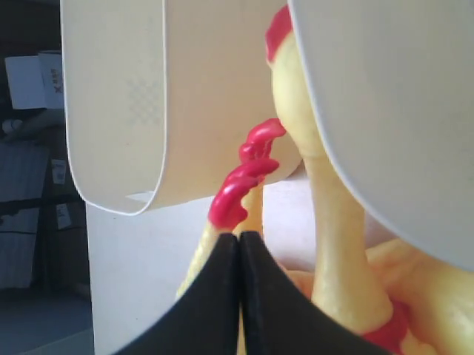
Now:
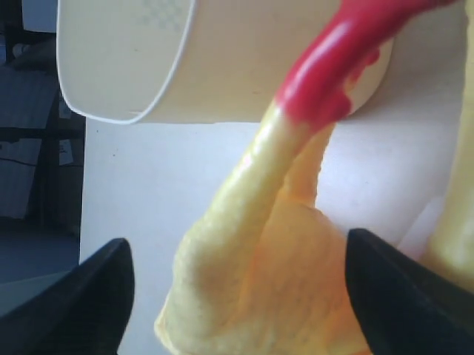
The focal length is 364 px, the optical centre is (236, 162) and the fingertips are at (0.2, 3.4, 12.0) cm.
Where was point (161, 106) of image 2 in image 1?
[154, 202]
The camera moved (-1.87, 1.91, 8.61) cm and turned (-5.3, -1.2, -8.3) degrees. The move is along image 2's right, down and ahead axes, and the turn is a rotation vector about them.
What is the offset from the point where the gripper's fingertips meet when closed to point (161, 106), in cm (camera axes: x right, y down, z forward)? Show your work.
Match in image 1: (154, 202)
Lens distortion: small
Without the rotation = (154, 202) rotated by (5.3, 1.2, 8.3) degrees = (160, 157)
Disparity in y = 157 - 106 = 51 px
Pixels from centre = 157 - 162 = -5 px
Depth = (focal length · move down - pixels from centre · move ahead) / disparity = (364 · 1.91 - (-5) · 8.61) / 51 = (695.24 - (-43.05)) / 51 = 738.29 / 51 = 14.5 cm
Right of the camera = (x - centre x) · depth / focal length = (161 - 236) · 14.5 / 364 = -3.0 cm
Down from the camera = (y - centre y) · depth / focal length = (106 - 162) · 14.5 / 364 = -2.2 cm
From the fingertips = (right, down, depth) - fingertips = (-3.0, -2.2, 14.5) - (0.2, 3.4, 12.0) = (-3.2, -5.6, 2.5) cm
Is that point where the fingertips would close? no
